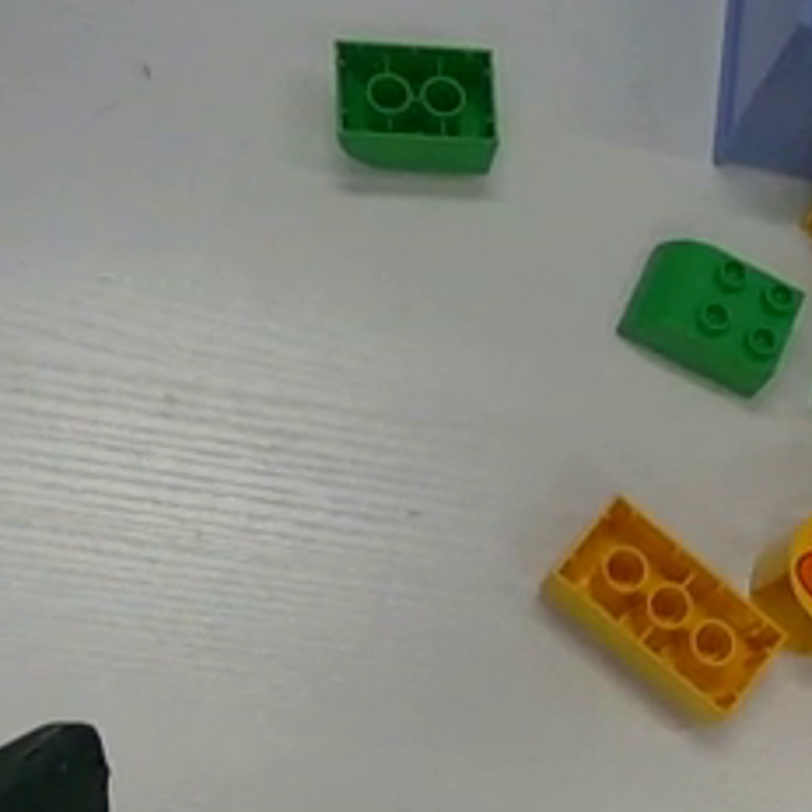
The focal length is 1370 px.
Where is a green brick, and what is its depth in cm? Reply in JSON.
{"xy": [708, 309], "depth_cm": 40.2}
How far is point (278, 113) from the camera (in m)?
0.411
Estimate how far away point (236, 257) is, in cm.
39.9
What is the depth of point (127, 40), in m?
0.407
